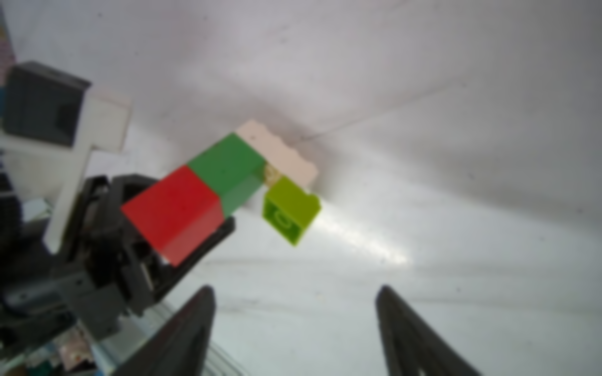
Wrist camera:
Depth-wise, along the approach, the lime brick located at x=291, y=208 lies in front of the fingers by 0.044 m.
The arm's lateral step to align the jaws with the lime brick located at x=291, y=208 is 0.003 m left.
